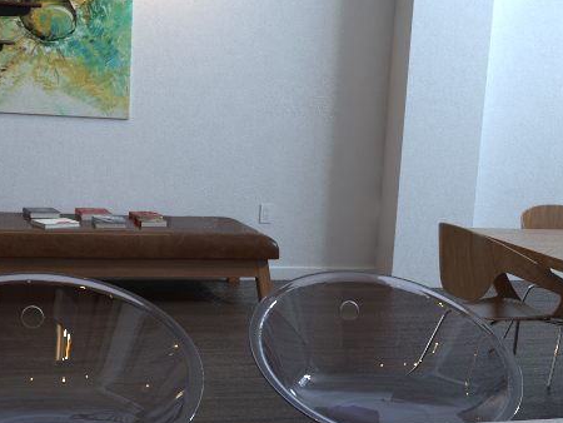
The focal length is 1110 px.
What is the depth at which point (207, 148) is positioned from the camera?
7550mm

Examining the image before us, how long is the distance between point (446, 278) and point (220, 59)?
3.17 metres

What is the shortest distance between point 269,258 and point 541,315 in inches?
95.1

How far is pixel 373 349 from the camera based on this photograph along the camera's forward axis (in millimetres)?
2259

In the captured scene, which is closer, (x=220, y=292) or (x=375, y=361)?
(x=375, y=361)

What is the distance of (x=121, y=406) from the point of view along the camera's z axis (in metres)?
1.97

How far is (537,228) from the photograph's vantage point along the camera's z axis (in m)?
5.83

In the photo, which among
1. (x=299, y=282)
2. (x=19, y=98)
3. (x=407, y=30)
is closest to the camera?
(x=299, y=282)

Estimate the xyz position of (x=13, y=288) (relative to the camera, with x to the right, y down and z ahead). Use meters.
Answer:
(-0.48, 0.14, 2.03)

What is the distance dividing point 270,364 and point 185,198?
18.3 ft

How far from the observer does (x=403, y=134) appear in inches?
301

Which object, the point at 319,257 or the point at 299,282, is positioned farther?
the point at 319,257

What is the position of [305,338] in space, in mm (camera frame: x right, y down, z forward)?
(49, 253, 2198)

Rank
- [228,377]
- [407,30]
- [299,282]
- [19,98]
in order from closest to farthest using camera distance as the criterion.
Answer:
[299,282]
[228,377]
[19,98]
[407,30]

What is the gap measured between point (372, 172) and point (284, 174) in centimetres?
66

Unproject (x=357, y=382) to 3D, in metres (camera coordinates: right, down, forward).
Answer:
(0.15, 0.35, 2.22)

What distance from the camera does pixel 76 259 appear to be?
21.4 feet

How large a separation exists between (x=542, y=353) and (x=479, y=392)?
4079mm

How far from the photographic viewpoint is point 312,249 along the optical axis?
788 centimetres

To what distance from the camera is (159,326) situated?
6.57 feet

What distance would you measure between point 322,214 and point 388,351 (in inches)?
221

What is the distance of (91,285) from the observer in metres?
2.06

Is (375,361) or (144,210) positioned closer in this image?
(375,361)
